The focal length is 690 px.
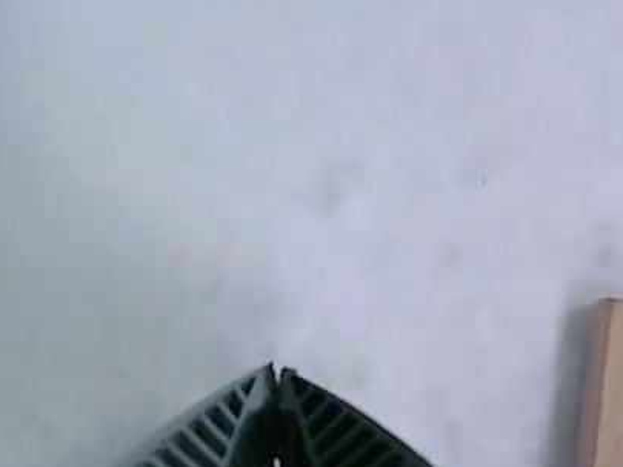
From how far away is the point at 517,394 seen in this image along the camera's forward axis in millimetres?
149

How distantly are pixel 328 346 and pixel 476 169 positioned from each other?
51 mm

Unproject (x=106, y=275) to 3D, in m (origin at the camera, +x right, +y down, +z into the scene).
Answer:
(-0.045, 0.009, 0.153)

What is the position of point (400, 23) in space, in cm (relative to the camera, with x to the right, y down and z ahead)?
(2.0, -4.8, 16.1)

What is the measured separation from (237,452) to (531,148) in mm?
97

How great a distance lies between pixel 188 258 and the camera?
154 millimetres

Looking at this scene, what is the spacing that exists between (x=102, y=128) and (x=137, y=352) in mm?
51

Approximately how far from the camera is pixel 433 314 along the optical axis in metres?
0.152

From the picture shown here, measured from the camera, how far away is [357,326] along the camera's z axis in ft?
0.496

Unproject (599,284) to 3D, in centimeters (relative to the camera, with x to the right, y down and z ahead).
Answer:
(6.3, 1.1, 15.2)

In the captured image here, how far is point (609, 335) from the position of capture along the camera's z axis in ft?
0.463

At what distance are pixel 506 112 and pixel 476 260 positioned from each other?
34 mm

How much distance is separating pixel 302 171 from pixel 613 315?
72mm

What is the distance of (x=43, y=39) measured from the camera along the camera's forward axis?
0.530ft

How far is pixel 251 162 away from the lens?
157 millimetres

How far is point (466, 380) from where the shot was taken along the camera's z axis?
14.9cm

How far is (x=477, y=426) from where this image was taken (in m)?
0.148

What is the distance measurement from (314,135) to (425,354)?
55mm
